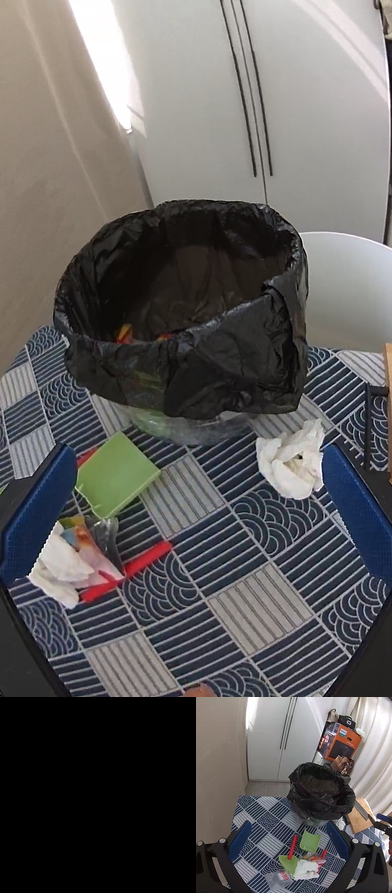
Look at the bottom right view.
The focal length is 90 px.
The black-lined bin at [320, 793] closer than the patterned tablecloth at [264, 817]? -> no
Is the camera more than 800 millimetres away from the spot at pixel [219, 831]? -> no
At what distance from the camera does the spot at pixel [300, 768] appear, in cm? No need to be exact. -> roughly 35 centimetres
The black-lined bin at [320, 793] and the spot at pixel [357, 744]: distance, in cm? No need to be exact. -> roughly 109 centimetres
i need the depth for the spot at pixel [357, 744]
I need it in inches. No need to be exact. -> roughly 36 inches
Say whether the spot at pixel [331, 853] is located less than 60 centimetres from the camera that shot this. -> yes
